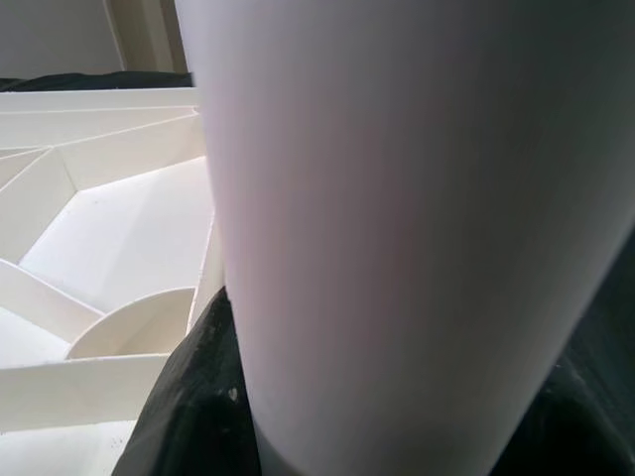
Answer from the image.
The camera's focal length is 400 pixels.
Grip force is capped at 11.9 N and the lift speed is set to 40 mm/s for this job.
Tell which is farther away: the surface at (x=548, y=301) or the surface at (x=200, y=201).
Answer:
surface at (x=200, y=201)
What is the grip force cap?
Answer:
The grip force cap is 11.9 N.
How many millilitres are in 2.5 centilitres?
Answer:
25 millilitres
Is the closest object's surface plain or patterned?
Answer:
Its surface is plain, with no clear pattern.
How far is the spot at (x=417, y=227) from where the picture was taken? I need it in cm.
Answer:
4.4
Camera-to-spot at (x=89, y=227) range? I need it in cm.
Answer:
20.7
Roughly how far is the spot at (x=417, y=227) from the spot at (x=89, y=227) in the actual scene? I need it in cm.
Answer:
20.9
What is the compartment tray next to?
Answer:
A large, pale, tapered object
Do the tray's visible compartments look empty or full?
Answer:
The visible compartments look empty.
